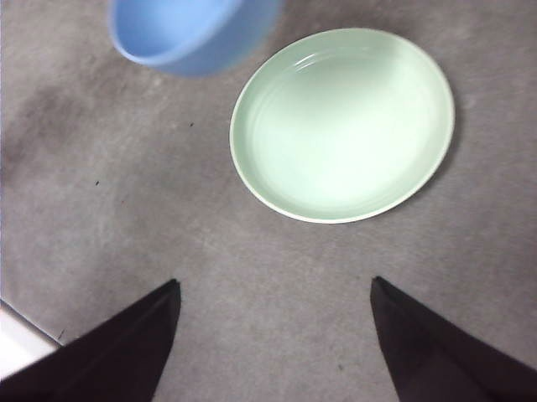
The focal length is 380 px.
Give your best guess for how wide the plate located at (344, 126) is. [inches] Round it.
Around 8 inches across.
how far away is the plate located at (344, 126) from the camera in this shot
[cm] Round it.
Its depth is about 37 centimetres.
